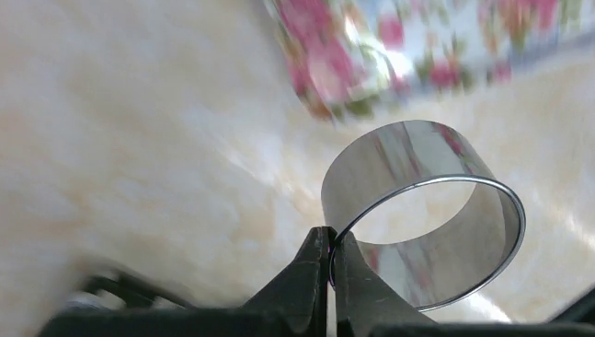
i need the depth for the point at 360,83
~8.8 inches.

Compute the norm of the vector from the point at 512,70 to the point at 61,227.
~11.6 inches.

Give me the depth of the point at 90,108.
~9.3 inches.

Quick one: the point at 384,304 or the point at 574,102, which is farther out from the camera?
The point at 574,102.

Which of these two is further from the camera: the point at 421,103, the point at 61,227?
The point at 61,227.

